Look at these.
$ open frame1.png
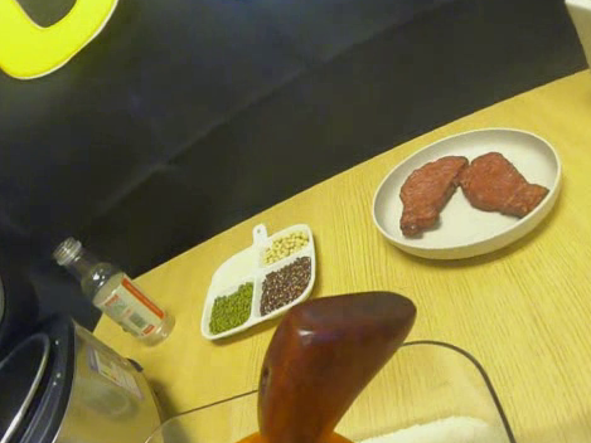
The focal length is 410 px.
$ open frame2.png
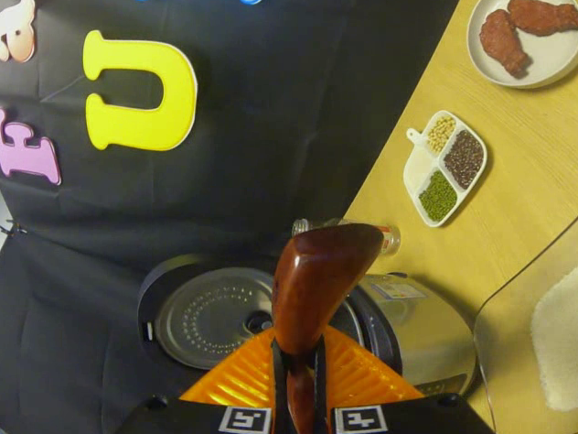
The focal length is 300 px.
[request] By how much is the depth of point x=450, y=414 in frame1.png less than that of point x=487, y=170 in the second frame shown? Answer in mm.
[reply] 93 mm
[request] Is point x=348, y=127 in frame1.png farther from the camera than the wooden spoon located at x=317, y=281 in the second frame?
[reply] yes
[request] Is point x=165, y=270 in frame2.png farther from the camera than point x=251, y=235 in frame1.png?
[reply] no
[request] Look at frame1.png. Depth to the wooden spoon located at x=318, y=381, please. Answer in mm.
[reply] 83 mm
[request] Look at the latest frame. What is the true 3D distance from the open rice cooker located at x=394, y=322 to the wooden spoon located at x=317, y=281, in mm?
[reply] 205 mm
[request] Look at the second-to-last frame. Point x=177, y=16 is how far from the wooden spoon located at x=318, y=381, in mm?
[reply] 657 mm
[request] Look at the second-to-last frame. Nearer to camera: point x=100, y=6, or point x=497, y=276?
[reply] point x=497, y=276
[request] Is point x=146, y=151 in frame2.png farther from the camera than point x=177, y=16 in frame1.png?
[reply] yes
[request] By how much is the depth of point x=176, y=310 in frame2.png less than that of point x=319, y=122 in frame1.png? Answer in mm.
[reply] 298 mm
